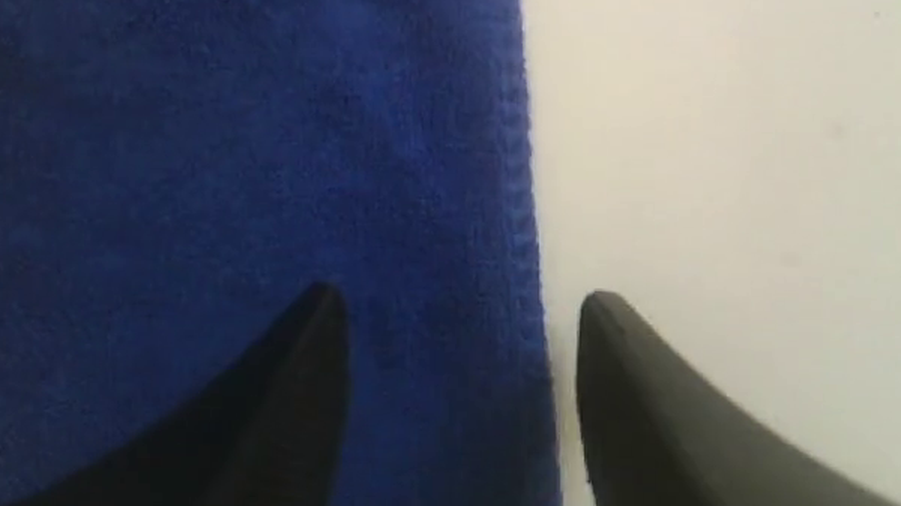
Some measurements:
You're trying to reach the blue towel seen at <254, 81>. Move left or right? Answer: Left
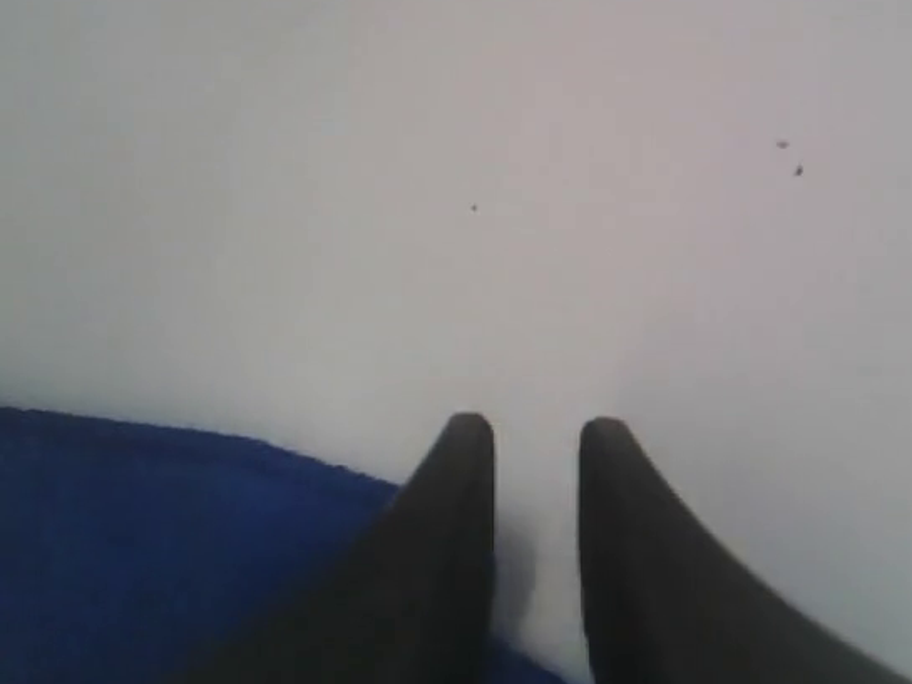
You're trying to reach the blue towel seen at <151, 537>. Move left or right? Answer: Left
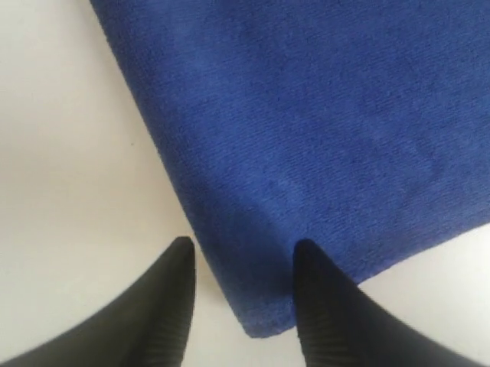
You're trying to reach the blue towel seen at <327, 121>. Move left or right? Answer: Right
